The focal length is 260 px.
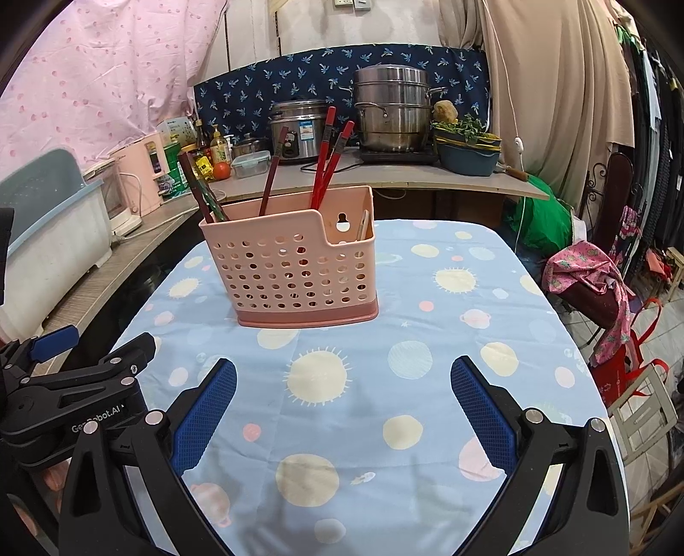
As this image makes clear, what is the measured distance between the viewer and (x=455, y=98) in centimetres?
87.3

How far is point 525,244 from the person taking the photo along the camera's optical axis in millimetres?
836

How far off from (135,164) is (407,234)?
0.783m

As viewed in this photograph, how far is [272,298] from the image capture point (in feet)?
0.973

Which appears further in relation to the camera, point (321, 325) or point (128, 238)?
point (128, 238)

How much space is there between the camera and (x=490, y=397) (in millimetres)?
71

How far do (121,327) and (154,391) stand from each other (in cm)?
52.1

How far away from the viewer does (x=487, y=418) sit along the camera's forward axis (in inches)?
2.69

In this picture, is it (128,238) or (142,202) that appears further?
(142,202)

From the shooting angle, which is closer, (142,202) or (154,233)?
(154,233)

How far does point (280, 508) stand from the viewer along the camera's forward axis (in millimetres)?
154

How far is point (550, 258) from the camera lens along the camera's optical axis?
0.742 meters

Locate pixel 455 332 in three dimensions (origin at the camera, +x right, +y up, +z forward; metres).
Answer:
(0.128, -0.052, 0.283)

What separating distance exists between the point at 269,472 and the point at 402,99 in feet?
3.126

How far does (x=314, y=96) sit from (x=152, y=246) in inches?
38.70

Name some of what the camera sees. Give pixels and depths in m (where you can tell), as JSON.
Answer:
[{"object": "pale utensil", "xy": [364, 225], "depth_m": 0.292}, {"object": "chair", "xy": [599, 291]}]

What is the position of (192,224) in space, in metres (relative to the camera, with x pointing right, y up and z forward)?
(-0.459, 0.190, 0.693)

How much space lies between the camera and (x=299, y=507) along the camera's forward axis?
155mm
